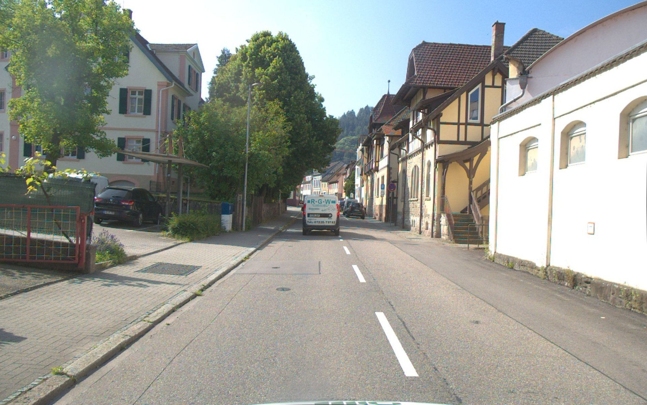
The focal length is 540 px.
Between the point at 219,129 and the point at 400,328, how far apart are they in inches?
772

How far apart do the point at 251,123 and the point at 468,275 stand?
16.7 meters

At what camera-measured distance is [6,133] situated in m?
38.1

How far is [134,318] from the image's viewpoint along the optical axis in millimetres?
6663

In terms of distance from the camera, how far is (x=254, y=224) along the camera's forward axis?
2904 cm

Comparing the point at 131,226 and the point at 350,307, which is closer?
the point at 350,307

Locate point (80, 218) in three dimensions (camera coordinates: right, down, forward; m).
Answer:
(-4.53, 0.33, 9.94)

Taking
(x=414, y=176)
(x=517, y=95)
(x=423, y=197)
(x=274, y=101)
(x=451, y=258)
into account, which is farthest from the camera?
(x=274, y=101)

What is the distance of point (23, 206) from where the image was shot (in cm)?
997

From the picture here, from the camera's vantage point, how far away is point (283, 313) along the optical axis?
7.61 meters

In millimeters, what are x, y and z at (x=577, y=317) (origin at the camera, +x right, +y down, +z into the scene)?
(3647, 1645, 7984)

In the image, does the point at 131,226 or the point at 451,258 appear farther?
the point at 131,226

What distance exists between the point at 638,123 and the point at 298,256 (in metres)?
9.36

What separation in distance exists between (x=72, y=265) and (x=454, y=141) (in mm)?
20615

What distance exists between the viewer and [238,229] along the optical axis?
24249 millimetres

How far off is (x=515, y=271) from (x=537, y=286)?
7.65 ft

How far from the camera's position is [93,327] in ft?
20.1

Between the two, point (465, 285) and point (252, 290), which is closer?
point (252, 290)

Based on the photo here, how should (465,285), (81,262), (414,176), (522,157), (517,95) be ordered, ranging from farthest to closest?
(414,176) > (517,95) > (522,157) > (465,285) > (81,262)

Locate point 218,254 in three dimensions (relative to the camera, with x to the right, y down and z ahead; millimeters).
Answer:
(-3013, 1433, 14824)

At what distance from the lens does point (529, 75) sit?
692 inches

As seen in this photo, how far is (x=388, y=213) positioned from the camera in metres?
48.6

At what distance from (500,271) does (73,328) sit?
10.0 m
